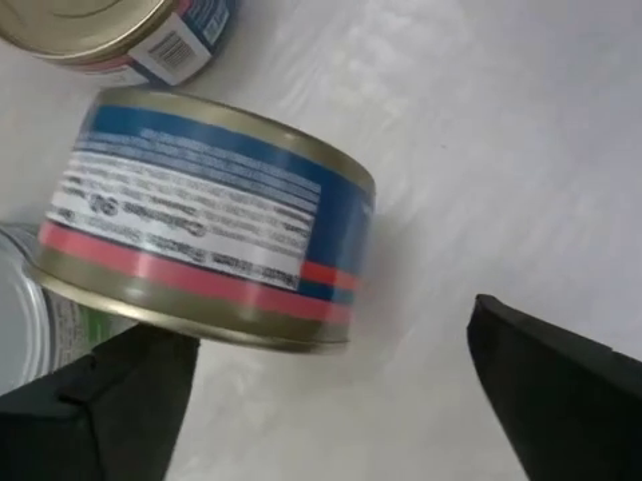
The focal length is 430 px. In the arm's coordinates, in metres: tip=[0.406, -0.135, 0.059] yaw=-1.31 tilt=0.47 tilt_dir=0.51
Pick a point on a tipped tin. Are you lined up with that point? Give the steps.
Tipped tin: pixel (211, 221)
Going straight down, the gripper lands at: (332, 319)
Offset right in the image ≈ -0.019 m
Offset up in the image ≈ 0.021 m
Image right, in the arm's axes = (cos(yaw), sin(yaw)) = (cos(-1.31), sin(-1.31)) = (0.258, -0.966)
Image up, in the arm's axes = (-sin(yaw), cos(yaw)) = (0.966, 0.258)
Move = offset right · image right + offset up · image up = -0.019 · (0.258, -0.966) + 0.021 · (0.966, 0.258) = (0.015, 0.024) m
New position = tip + move = (0.406, -0.135) + (0.015, 0.024) = (0.421, -0.111) m
Length of the move = √(0.015² + 0.024²) = 0.028 m
Lined up (within 0.02 m)? 0.028 ≥ 0.02, so no
